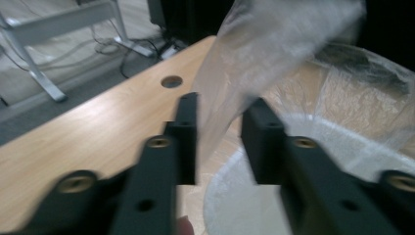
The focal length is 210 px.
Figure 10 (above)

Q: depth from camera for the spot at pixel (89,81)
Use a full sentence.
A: The camera sees the spot at pixel (89,81) at a depth of 5.0 feet.
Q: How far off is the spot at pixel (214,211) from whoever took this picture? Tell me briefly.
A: The depth of the spot at pixel (214,211) is 0.4 feet.
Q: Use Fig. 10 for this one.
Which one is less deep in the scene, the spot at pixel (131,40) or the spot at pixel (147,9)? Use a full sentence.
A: The nearer to the camera, of the spot at pixel (131,40) and the spot at pixel (147,9), is the spot at pixel (131,40).
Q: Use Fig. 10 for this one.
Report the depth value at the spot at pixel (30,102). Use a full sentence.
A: The distance from the camera to the spot at pixel (30,102) is 4.5 feet.
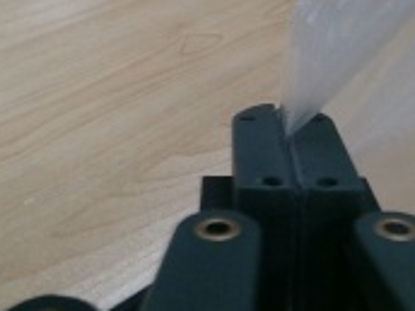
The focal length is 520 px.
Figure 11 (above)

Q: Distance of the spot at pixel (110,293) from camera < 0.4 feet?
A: No.
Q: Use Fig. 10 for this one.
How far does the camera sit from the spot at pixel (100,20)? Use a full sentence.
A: The camera is separated from the spot at pixel (100,20) by 5.4 feet.
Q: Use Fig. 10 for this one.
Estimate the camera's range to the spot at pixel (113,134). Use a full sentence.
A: As far as I can tell, the spot at pixel (113,134) is 1.2 feet from the camera.
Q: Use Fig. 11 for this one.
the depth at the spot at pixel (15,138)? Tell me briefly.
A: The depth of the spot at pixel (15,138) is 0.7 feet.
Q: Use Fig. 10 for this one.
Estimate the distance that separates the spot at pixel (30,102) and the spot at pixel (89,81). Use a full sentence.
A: The vector from the spot at pixel (30,102) to the spot at pixel (89,81) has a length of 1.2 feet.
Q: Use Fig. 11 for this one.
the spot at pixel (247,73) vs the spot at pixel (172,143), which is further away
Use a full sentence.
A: Comparing how far the spot at pixel (247,73) and the spot at pixel (172,143) are from the camera, the farther is the spot at pixel (247,73).
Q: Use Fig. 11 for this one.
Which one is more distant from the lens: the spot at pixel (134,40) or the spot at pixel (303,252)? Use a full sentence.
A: Between the spot at pixel (134,40) and the spot at pixel (303,252), the greater distance from the camera belongs to the spot at pixel (134,40).
